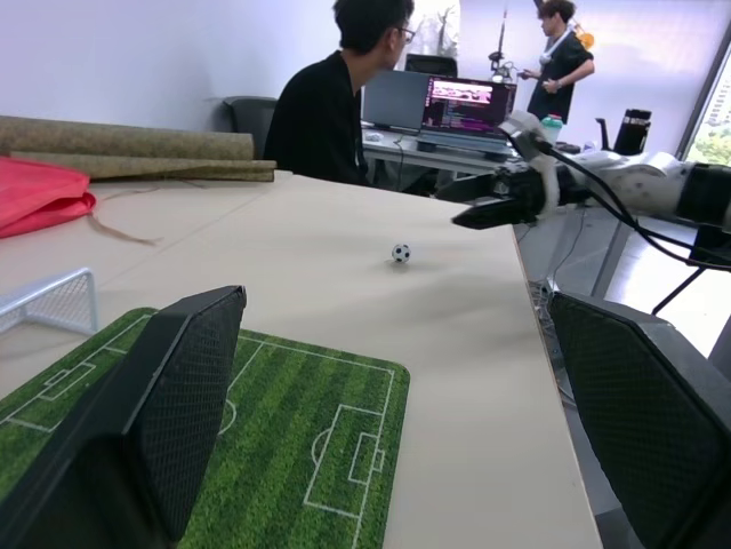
Prompt: Pixel column 414, row 260 or pixel column 703, row 525: which one is farther away from the camera?
Response: pixel column 414, row 260

Prompt: What's the camera's distance to pixel column 493, row 367?
Response: roughly 35.0 cm

Prompt: Camera-to-pixel column 395, row 44 range?
Response: roughly 122.4 cm

Prompt: Distance of pixel column 27, row 222 relative to pixel column 493, row 367?
Response: roughly 49.1 cm

Prompt: Please estimate how far pixel column 229, row 479 lies from pixel column 342, row 526.
Response: roughly 6.3 cm

Prompt: Of pixel column 229, row 479 and pixel column 27, row 222, which has the smaller depth?
Response: pixel column 229, row 479

Prompt: camera to pixel column 342, row 526 distance pls
Response: roughly 21.4 cm

